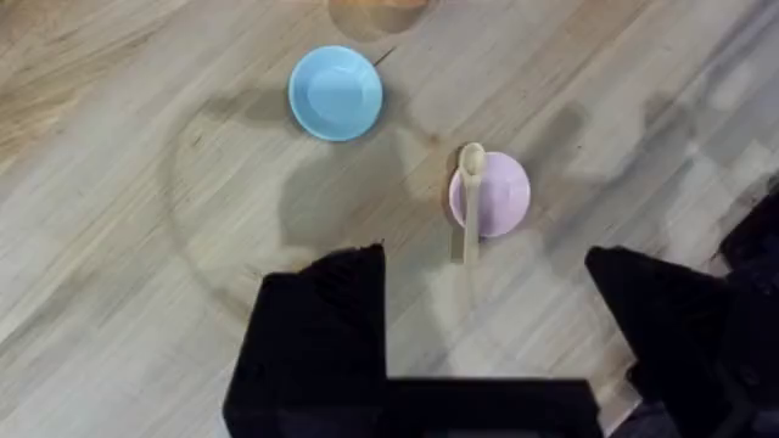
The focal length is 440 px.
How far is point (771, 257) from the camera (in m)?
0.45
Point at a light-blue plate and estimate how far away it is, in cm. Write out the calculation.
Position in the image: (336, 93)
Opposite edges: (335, 46), (335, 140)
Size in pixels = 140 - 46 = 94 px
Actual size ≈ 7.8 cm
Depth = focal length * actual size / size in pixels = 440 * 7.8 / 94 = 36.5 cm
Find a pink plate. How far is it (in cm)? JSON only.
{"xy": [504, 195], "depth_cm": 42.1}
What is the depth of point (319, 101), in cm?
38.3
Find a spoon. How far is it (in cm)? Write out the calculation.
Position in the image: (471, 153)
Opposite edges: (464, 262), (473, 143)
Size in pixels = sqrt((473 - 464)^2 + (262 - 143)^2) = 119 px
Actual size ≈ 11.3 cm
Depth = focal length * actual size / size in pixels = 440 * 11.3 / 119 = 41.8 cm
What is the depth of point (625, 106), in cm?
43.7
